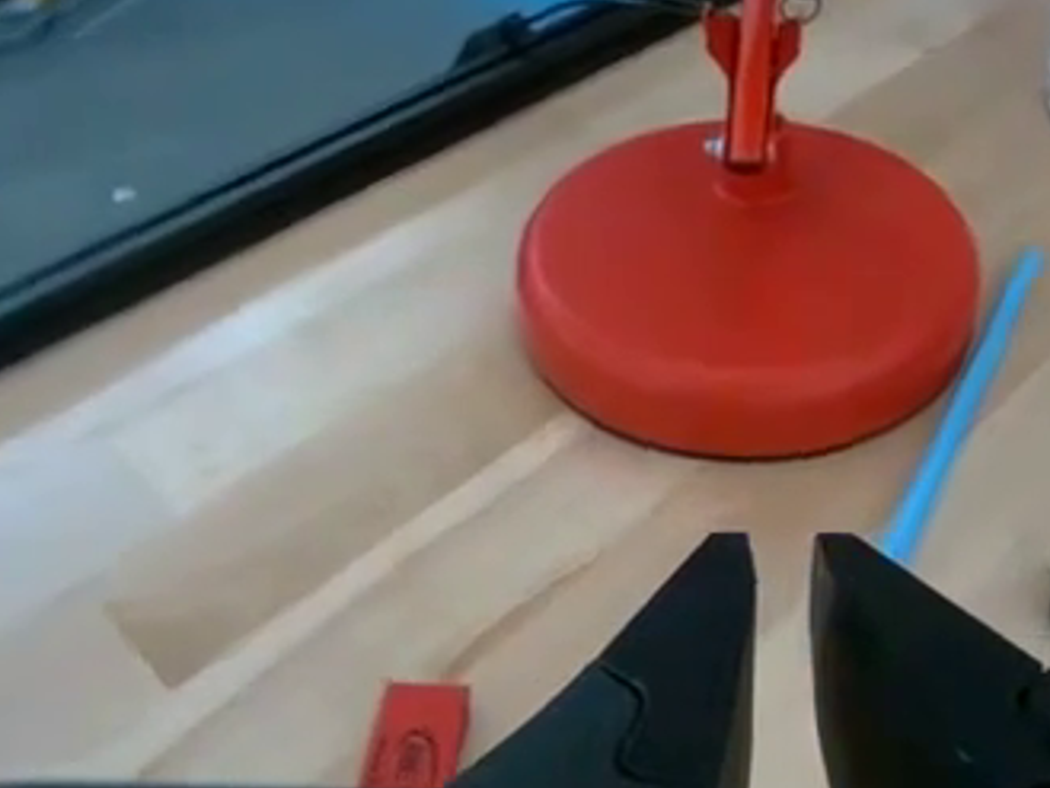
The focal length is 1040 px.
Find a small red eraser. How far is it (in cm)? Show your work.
Pixel: (426, 709)
Opposite edges: (374, 730), (461, 747)
Apparent size = sqrt((461 - 374)^2 + (747 - 730)^2) = 89 px
Physical size: about 2.0 cm
Depth = focal length * physical size / apparent size = 1040 * 2.0 / 89 = 23.4 cm
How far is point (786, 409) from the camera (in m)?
0.281
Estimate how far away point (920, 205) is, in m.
0.332
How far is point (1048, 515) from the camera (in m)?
0.276
